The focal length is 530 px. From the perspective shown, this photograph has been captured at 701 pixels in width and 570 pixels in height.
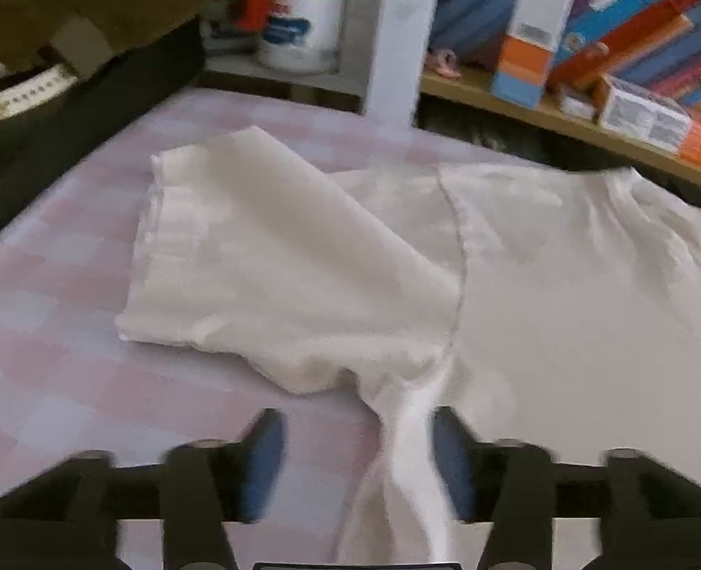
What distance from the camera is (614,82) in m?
0.422

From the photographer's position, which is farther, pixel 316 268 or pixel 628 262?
pixel 628 262

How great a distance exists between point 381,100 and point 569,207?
0.180 m

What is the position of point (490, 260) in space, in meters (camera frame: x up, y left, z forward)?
(0.015, -0.084, 0.313)

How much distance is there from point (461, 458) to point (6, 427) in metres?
0.185

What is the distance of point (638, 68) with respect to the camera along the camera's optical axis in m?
0.434

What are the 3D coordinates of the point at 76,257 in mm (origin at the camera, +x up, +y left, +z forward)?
(15, 150, 264)

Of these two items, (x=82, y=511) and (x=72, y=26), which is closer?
(x=82, y=511)

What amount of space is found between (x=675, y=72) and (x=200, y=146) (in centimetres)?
44.7

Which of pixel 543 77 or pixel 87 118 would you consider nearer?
pixel 87 118

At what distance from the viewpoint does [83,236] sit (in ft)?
0.911

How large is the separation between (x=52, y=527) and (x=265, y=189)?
26.3 centimetres

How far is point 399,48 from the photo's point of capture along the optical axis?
0.403m

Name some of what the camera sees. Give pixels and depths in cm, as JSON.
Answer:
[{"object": "pink checked counter", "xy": [25, 371], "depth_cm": 20.5}]

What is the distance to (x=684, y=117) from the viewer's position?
15.95 inches

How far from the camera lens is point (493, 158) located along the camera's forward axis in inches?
16.77

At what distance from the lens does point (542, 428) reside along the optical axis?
22.4 cm

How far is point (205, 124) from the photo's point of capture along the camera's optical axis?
1.306 feet
